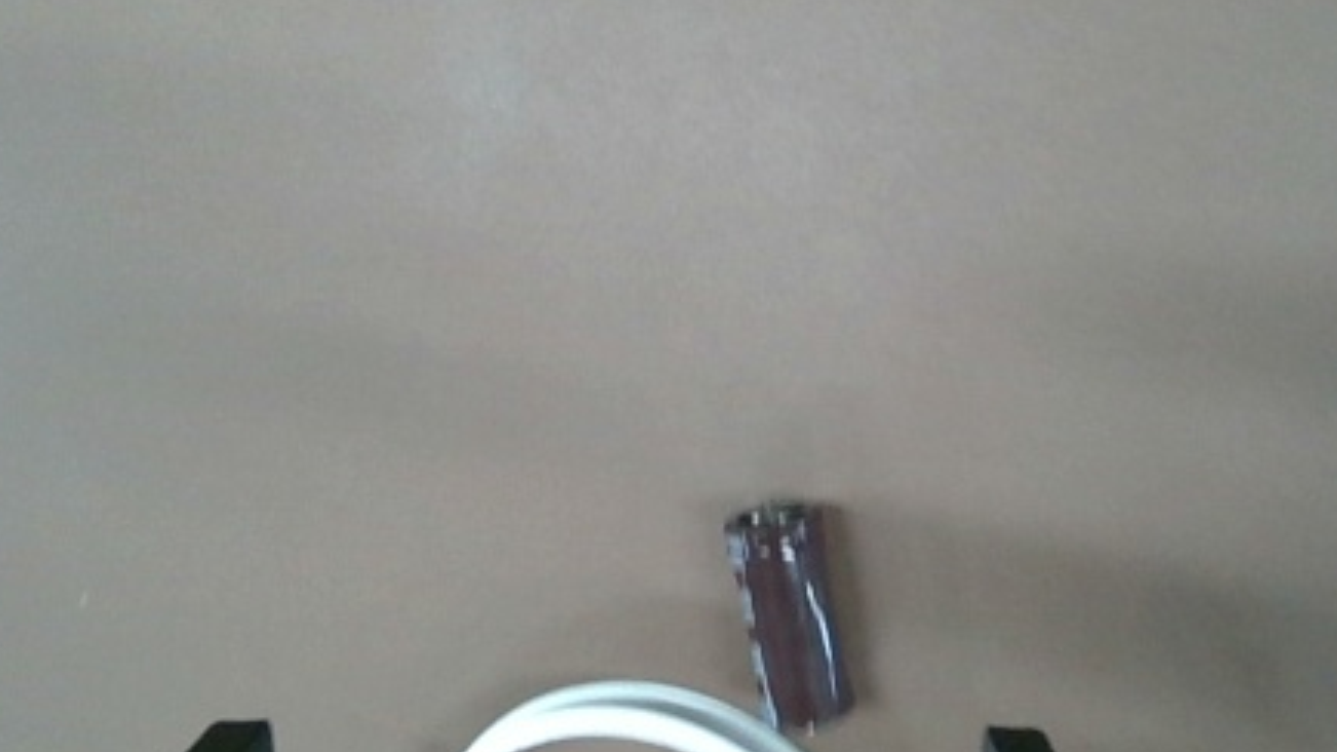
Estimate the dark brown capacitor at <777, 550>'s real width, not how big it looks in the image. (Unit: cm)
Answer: Approx. 2.4 cm
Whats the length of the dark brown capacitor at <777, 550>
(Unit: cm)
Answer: Approx. 6.6 cm
